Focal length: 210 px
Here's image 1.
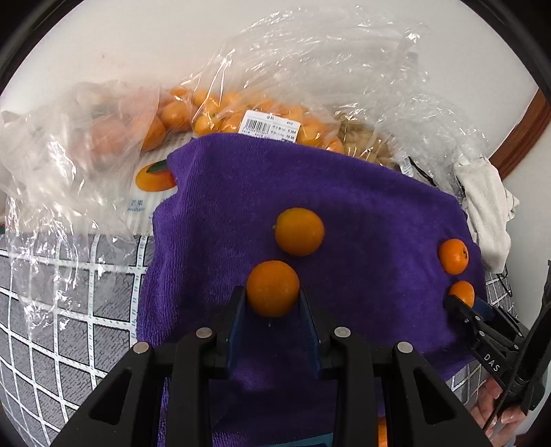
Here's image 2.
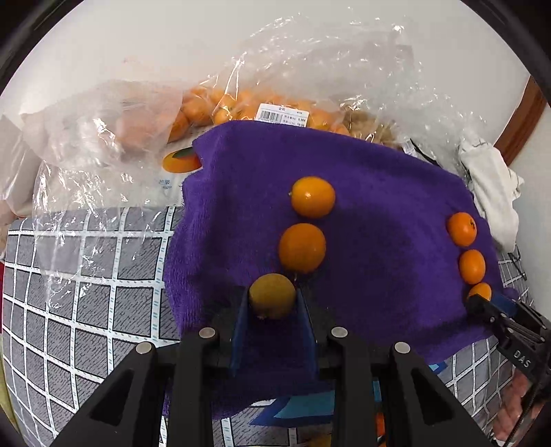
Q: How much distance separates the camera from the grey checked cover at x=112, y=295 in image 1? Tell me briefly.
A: Somewhere near 11 centimeters.
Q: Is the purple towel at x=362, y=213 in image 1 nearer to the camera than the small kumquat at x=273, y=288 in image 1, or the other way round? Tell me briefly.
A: The small kumquat, I think.
